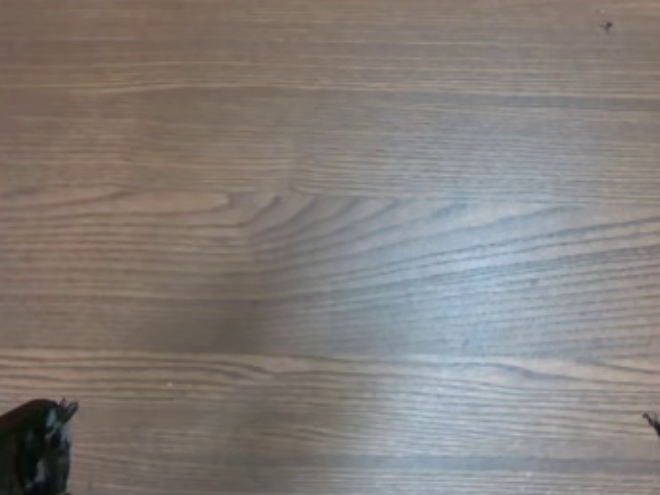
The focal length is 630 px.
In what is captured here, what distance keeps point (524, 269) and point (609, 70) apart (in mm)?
187

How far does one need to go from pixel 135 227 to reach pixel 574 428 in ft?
1.207

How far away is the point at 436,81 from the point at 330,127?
0.313ft

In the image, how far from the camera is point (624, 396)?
0.462 metres

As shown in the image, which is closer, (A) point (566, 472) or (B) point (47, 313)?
(A) point (566, 472)

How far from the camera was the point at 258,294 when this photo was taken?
0.483 metres

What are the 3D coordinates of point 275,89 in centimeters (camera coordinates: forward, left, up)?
(50.7, 4.4, 12.9)

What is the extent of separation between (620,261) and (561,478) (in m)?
0.171

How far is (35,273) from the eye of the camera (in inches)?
19.35

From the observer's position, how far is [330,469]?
46.2 centimetres

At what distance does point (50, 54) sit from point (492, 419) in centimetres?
45.3

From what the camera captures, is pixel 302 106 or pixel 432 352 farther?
pixel 302 106

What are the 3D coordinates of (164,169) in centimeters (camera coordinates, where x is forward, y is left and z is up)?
(50.0, 12.9, 6.2)

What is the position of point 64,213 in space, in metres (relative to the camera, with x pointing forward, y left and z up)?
(0.498, 0.204, 0.027)

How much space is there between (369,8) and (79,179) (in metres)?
0.272

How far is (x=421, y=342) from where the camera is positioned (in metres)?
0.473

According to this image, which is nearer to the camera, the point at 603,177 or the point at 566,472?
the point at 566,472

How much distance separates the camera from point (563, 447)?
458 mm

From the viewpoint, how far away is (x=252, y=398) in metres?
0.472

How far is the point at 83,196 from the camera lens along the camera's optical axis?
49.9 cm

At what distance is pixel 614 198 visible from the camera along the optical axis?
1.589 ft
